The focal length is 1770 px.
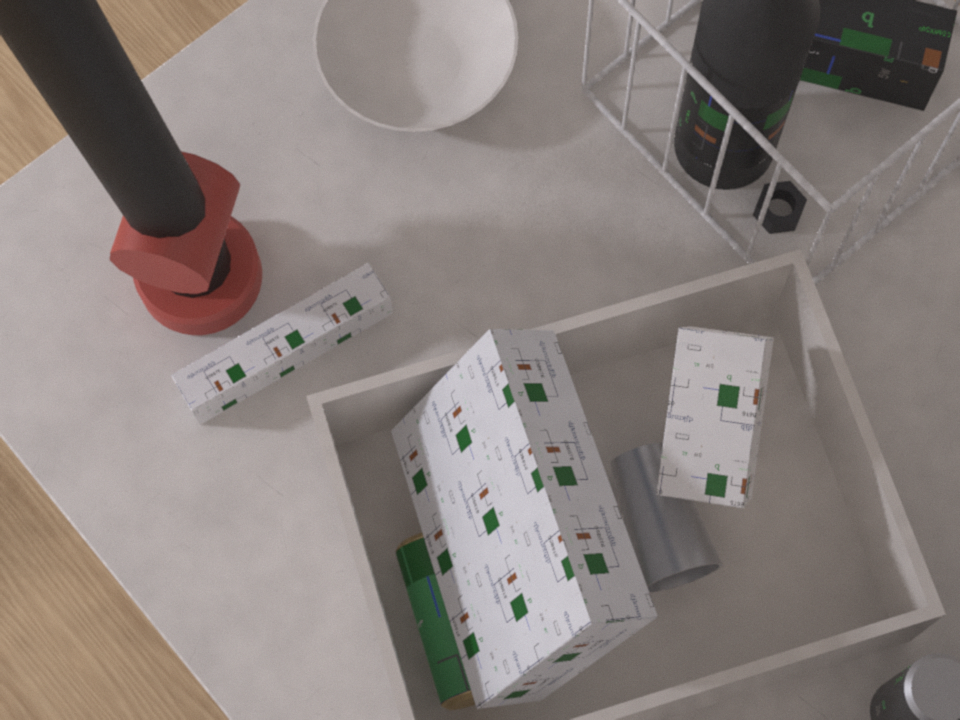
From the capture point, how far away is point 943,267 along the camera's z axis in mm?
1497

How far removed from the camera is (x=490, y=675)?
4.238ft

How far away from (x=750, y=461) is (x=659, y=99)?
1.306 feet

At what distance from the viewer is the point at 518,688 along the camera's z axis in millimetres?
1289

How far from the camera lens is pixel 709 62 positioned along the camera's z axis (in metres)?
1.342

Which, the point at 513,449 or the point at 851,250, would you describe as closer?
the point at 513,449

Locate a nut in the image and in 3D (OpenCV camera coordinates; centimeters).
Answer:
[788,196], at (26.3, -14.0, 150.7)

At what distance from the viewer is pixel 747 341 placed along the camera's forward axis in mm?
1286

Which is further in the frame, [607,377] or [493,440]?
[607,377]

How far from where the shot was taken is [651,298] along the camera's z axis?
136.4cm

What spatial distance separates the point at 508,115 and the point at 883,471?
1.531 feet

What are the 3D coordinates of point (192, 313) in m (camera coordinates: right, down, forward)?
(-0.237, -0.038, 1.456)

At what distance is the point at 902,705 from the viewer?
126.9cm

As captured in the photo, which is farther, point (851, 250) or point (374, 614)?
point (851, 250)

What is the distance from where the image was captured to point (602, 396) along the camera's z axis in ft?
4.797

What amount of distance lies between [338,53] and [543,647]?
0.586 metres

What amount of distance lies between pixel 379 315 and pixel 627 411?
0.727 ft

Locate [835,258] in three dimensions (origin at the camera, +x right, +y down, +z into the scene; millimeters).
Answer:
(297, -85, 1474)
